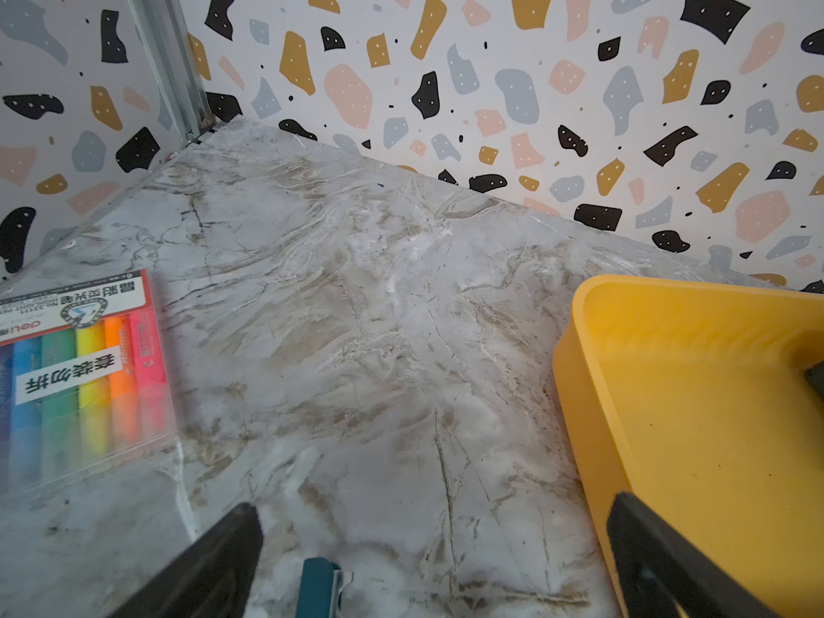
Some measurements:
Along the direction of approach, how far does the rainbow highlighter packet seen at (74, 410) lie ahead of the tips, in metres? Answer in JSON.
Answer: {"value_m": 0.094}
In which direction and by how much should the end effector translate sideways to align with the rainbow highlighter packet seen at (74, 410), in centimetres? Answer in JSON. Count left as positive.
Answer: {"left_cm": 20.2}
